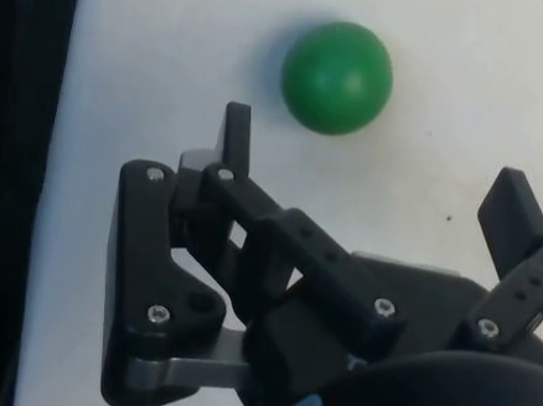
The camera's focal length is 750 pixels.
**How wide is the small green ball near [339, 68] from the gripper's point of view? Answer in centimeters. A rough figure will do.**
That'd be about 4 centimeters.

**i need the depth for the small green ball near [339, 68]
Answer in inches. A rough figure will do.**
It's 11 inches away.

